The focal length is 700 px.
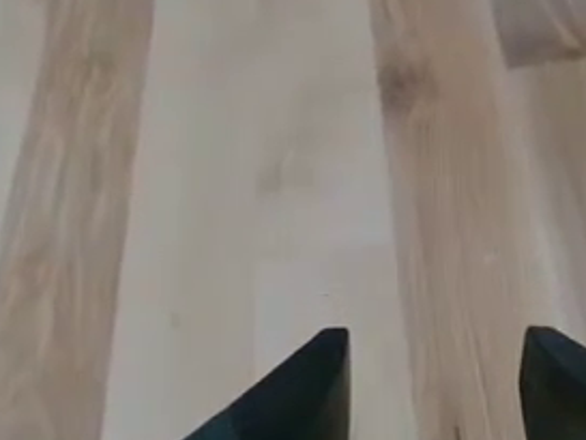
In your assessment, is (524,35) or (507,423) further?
(524,35)

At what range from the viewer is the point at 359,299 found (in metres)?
0.199

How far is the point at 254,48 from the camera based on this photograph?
10.52 inches

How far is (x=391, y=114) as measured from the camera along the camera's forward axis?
0.765ft

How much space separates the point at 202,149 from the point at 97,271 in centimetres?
5.4

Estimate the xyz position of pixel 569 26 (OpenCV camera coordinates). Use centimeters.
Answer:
(9.6, -6.7, 23.5)

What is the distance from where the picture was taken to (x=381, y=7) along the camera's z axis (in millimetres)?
263

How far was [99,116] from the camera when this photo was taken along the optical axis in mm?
268

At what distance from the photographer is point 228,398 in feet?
0.636

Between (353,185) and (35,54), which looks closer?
(353,185)

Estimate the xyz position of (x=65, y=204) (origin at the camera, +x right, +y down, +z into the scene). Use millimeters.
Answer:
(-77, -5, 248)

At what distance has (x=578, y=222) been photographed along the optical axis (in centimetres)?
19.4

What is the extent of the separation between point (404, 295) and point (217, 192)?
74mm

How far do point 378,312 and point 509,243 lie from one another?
0.043m

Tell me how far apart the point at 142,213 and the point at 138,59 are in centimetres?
7.4

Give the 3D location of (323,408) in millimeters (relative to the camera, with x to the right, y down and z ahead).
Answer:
(4, 21, 79)

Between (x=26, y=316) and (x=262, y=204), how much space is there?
0.266ft

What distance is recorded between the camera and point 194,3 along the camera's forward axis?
0.291 meters

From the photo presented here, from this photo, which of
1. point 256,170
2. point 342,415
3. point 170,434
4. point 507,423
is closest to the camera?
point 342,415

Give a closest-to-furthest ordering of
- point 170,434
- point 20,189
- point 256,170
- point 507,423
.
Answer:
point 507,423, point 170,434, point 256,170, point 20,189

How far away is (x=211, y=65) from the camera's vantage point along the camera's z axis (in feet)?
0.879

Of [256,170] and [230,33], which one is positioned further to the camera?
[230,33]

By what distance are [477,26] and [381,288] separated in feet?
0.354
